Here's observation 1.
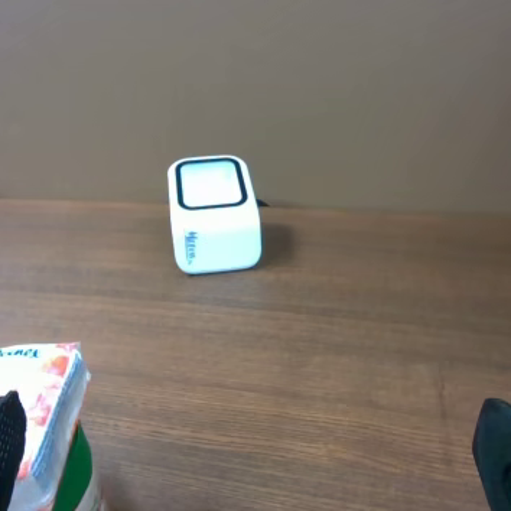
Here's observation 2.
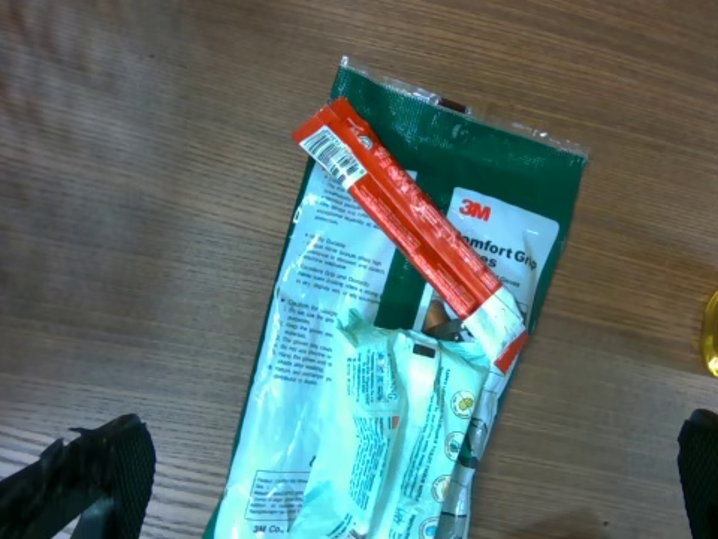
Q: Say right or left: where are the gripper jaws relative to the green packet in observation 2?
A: Left.
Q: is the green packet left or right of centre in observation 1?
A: Left.
